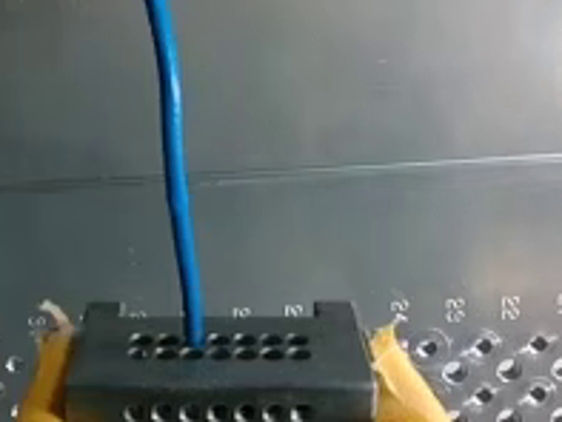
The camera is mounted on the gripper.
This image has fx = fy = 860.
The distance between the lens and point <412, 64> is 31 cm.
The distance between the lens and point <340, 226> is 32 cm.
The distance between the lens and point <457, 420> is 34 cm.
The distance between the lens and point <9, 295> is 32 cm.
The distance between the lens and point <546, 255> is 32 cm.
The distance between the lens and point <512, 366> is 34 cm.
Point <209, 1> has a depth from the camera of 30 cm.
